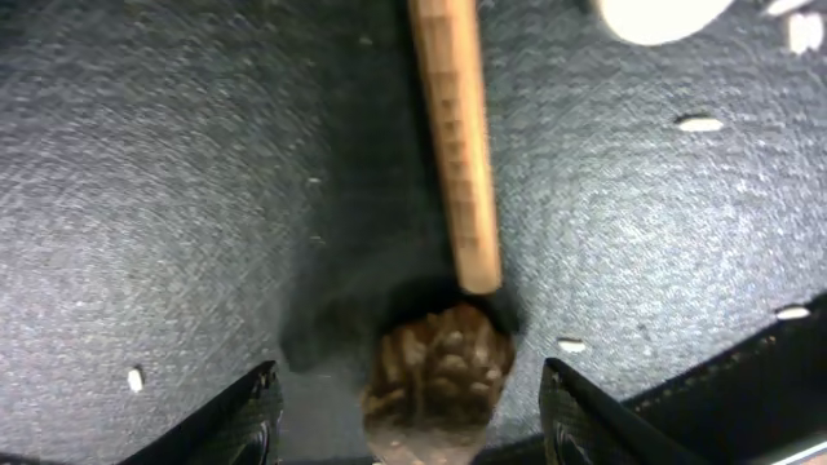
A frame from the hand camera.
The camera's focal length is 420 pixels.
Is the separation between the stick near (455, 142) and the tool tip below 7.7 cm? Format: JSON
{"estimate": true}
